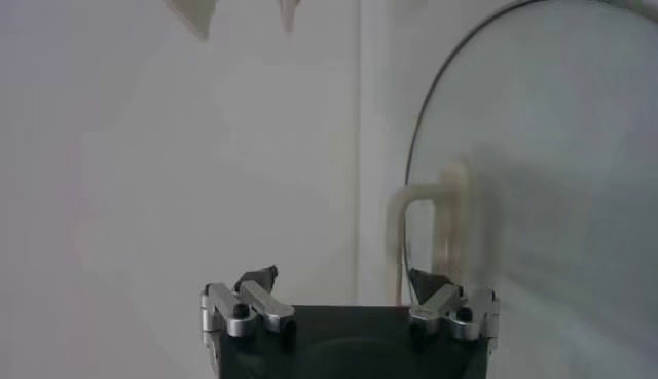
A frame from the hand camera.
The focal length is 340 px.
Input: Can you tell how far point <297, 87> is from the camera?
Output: 20.6 inches.
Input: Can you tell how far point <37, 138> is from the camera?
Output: 19.1 inches.
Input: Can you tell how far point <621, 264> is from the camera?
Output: 5.2 inches.
